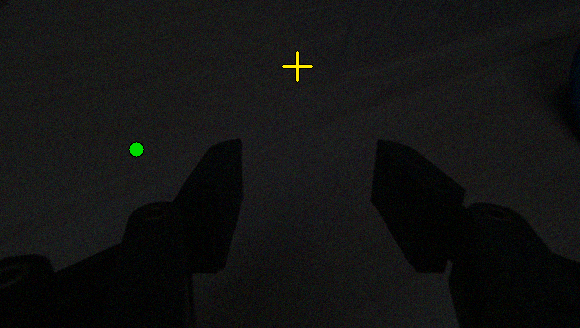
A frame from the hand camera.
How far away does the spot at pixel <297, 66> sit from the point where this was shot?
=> 19.1 cm
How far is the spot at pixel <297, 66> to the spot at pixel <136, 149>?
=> 10.8 cm
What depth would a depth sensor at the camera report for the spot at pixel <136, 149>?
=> 14.6 cm
